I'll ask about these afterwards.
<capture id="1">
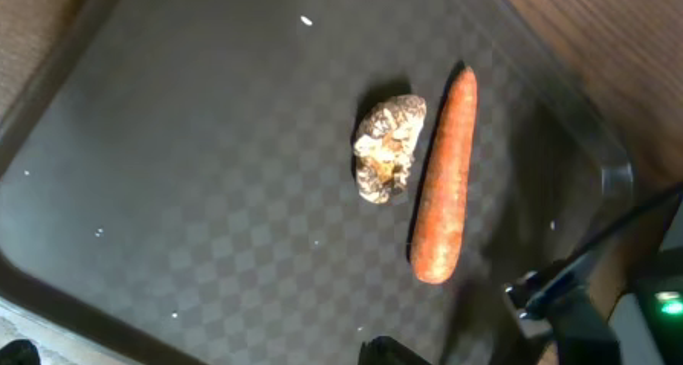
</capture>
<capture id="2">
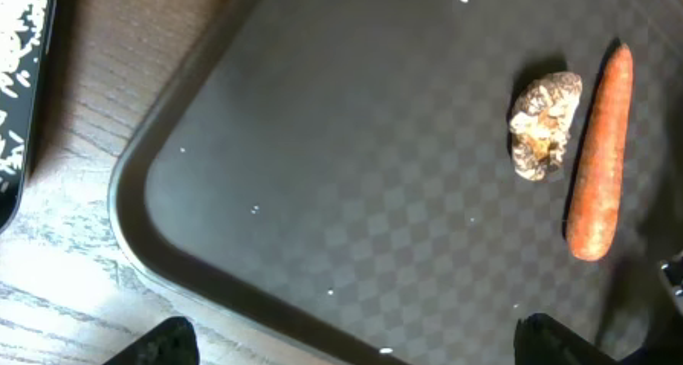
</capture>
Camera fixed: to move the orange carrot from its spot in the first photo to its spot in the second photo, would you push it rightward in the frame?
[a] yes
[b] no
a
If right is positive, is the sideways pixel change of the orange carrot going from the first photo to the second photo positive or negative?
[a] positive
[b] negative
a
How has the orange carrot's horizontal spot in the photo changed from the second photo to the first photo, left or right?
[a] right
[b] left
b
